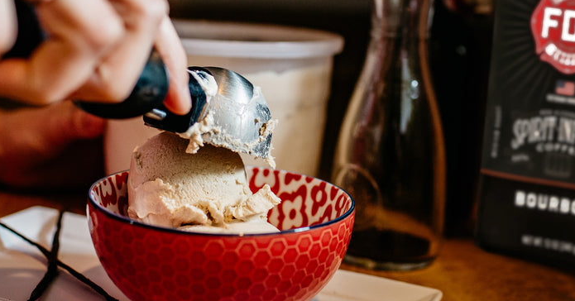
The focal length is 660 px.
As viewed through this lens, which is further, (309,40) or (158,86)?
(309,40)

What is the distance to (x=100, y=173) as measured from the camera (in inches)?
34.2

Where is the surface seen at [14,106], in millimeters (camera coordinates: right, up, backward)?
(-393, 64, -945)

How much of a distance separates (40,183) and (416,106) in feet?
1.60

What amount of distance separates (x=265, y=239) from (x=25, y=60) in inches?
7.1

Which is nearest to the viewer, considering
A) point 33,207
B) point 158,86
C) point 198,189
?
point 158,86

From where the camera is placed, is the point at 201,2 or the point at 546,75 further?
the point at 201,2

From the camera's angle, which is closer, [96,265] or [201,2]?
[96,265]

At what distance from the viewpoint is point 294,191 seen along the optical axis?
0.59 meters

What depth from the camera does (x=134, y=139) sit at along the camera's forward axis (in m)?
0.71

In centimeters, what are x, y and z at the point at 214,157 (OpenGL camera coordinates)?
(-6, -1, -51)

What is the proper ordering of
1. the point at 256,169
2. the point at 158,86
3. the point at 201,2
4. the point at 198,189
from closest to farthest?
the point at 158,86, the point at 198,189, the point at 256,169, the point at 201,2

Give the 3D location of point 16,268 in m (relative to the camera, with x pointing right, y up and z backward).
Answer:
(-0.24, -0.10, -0.57)

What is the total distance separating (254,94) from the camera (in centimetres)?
49

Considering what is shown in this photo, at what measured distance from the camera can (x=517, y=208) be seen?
696 millimetres

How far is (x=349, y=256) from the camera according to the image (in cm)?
67

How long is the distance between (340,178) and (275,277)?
293mm

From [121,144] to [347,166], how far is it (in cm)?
25

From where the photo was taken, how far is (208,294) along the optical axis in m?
0.42

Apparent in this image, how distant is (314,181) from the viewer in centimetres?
57

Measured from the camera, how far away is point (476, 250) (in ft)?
2.43

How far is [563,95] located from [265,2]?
0.52 meters

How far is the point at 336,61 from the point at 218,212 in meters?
0.54
